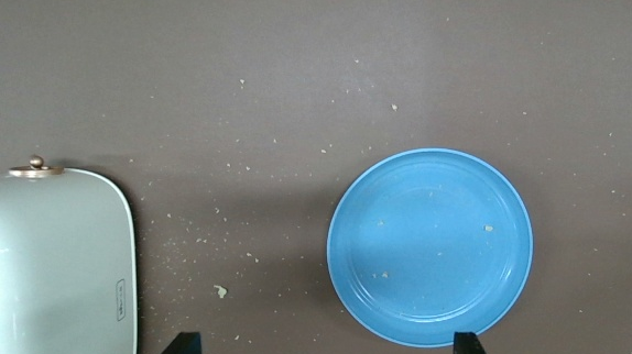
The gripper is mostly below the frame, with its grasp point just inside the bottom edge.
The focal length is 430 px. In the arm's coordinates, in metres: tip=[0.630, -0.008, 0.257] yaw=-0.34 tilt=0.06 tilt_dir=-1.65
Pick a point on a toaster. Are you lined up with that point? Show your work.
Toaster: at (62, 285)
Going straight down, the gripper lands at: (341, 208)
Gap right in the picture ≈ -0.204 m
Gap up in the picture ≈ -0.031 m
Picture right, in the arm's axes = (cos(yaw), sin(yaw)) = (cos(-0.34), sin(-0.34)) = (0.943, -0.333)
Picture up, in the arm's axes = (-sin(yaw), cos(yaw)) = (0.333, 0.943)
Move = gap right · picture right + gap up · picture up = -0.204 · (0.943, -0.333) + (-0.031) · (0.333, 0.943) = (-0.203, 0.039) m
Target = tip + move = (0.630, -0.008) + (-0.203, 0.039) = (0.427, 0.031) m
Length of the move = √((-0.203)² + 0.039²) = 0.207 m
Lined up (within 0.02 m)? 0.207 ≥ 0.02, so no
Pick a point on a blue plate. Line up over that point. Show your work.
Blue plate: at (431, 247)
Going straight down, the gripper lands at: (341, 208)
Gap right in the picture ≈ 0.088 m
Gap up in the picture ≈ -0.045 m
Picture right, in the arm's axes = (cos(yaw), sin(yaw)) = (cos(-0.34), sin(-0.34)) = (0.943, -0.333)
Picture up, in the arm's axes = (-sin(yaw), cos(yaw)) = (0.333, 0.943)
Move = gap right · picture right + gap up · picture up = 0.088 · (0.943, -0.333) + (-0.045) · (0.333, 0.943) = (0.068, -0.072) m
Target = tip + move = (0.630, -0.008) + (0.068, -0.072) = (0.698, -0.080) m
Length of the move = √(0.068² + (-0.072)²) = 0.099 m
Lined up before the move (within 0.02 m)? 0.099 ≥ 0.02, so no
